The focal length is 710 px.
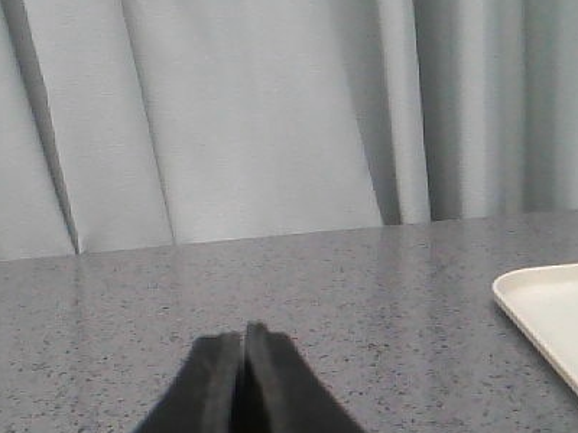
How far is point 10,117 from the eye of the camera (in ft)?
1.959

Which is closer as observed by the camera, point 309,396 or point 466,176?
point 309,396

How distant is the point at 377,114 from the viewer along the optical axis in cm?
63.7

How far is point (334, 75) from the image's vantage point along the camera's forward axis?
2.010ft

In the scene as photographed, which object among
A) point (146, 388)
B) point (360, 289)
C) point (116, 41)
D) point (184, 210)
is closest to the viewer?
point (146, 388)

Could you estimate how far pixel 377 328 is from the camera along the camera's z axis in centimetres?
42.9

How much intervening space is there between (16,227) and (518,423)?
469mm

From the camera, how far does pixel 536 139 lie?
2.199 ft

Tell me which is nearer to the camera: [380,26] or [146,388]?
[146,388]

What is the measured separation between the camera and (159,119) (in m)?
0.624

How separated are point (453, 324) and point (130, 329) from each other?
0.203 metres

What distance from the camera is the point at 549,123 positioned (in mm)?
658

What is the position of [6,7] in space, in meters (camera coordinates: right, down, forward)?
(-0.239, -0.177, 0.589)

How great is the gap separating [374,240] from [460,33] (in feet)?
0.635

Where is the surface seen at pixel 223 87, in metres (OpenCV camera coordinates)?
(-0.057, -0.113, 0.613)

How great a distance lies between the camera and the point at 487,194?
0.660 metres

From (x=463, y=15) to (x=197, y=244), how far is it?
304mm

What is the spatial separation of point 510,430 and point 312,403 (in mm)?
249

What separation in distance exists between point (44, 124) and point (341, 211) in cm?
27.5

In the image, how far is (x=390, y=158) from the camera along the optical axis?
646mm

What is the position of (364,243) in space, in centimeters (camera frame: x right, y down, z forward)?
(6.3, 2.2, 59.6)

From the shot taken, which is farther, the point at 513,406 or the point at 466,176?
the point at 466,176

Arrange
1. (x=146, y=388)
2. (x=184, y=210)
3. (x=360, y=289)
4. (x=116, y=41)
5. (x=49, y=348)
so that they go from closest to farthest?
1. (x=146, y=388)
2. (x=49, y=348)
3. (x=360, y=289)
4. (x=116, y=41)
5. (x=184, y=210)
